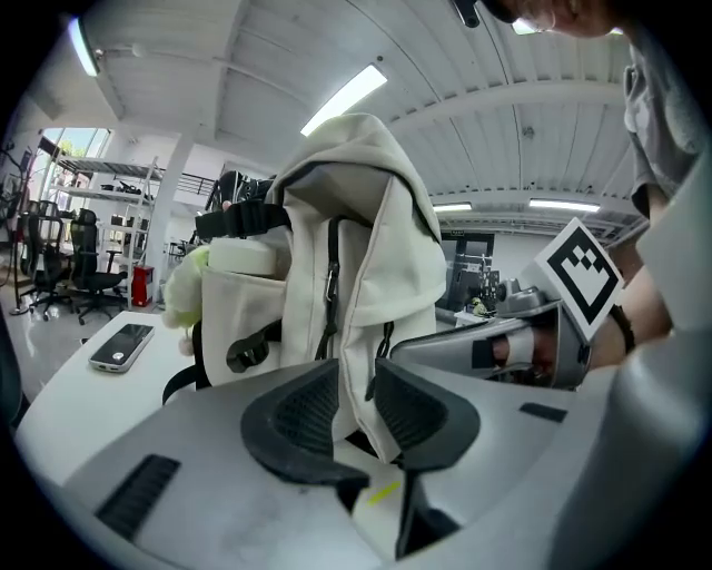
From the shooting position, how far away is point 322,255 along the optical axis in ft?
0.511

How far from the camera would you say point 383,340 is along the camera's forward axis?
0.153 meters

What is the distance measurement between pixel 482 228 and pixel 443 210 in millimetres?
1674

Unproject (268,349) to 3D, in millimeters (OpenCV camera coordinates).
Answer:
(-78, 59, 131)

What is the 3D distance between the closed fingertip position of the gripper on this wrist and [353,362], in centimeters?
3.1

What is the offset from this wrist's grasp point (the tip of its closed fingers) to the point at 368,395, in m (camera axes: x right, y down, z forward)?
(0.002, 0.045, 0.017)

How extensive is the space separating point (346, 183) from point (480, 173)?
332.8 centimetres

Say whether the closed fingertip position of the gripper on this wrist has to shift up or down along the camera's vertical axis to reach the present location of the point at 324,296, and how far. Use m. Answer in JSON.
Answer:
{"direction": "up", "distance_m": 0.040}

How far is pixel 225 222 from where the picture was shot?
0.392 feet

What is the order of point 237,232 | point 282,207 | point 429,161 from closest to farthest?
point 237,232, point 282,207, point 429,161

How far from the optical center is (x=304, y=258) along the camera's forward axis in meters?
0.143

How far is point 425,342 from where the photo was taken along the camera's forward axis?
0.122 m

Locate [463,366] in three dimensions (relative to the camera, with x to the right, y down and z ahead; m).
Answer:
(0.076, 0.061, 0.101)

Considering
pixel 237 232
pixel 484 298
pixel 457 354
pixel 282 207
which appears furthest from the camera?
pixel 484 298

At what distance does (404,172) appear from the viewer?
13.6 cm

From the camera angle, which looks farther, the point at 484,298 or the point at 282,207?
the point at 484,298

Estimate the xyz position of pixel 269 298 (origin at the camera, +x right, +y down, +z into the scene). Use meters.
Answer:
(-0.073, 0.015, 0.130)

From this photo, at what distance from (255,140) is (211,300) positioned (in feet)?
11.554

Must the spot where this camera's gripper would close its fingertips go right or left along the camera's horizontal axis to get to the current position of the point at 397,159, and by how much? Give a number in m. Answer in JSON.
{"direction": "right", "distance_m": 0.029}

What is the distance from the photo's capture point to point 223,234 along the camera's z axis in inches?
4.88

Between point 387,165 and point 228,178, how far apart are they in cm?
98.0

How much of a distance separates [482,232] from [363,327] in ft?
16.981

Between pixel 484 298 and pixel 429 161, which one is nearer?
pixel 484 298

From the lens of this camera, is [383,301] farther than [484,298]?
No

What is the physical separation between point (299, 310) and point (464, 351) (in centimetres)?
13.0

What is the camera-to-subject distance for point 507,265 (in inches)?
131.83

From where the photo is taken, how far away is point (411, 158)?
2.288 m
